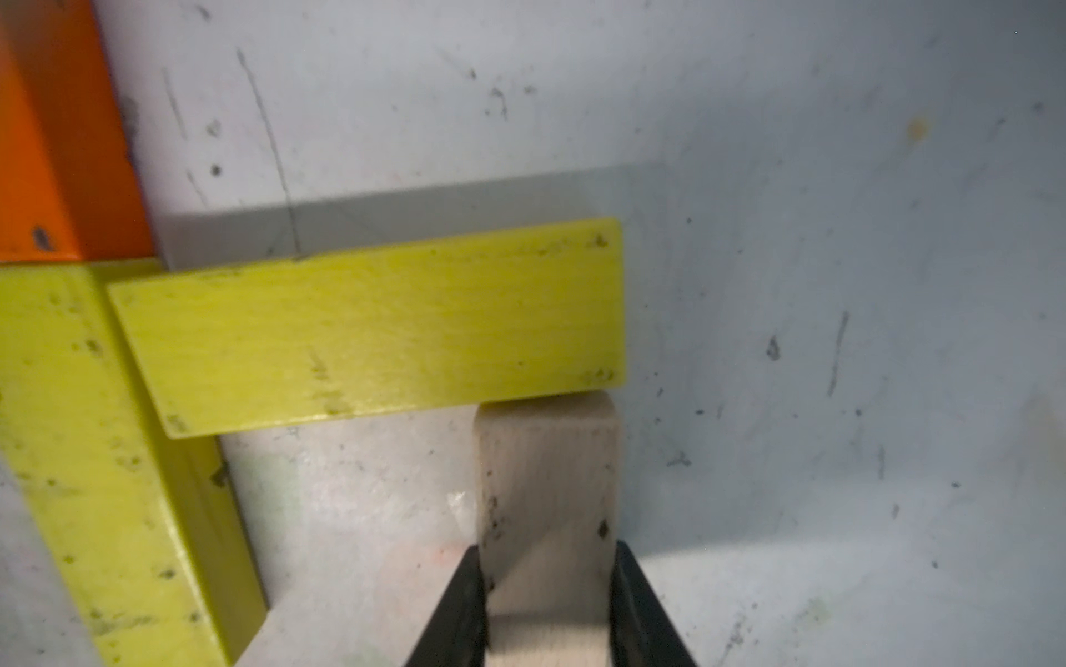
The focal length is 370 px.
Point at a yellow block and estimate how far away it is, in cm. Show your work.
Pixel: (479, 318)
Edge pixels: (363, 249), (382, 412)
Apparent size = sqrt((382 - 363)^2 + (412 - 249)^2) = 164 px
Actual size ≈ 2.9 cm
Depth = focal length * actual size / apparent size = 370 * 2.9 / 164 = 6.5 cm
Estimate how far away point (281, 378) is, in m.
0.071
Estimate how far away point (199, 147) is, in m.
0.071
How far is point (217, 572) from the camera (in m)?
0.086
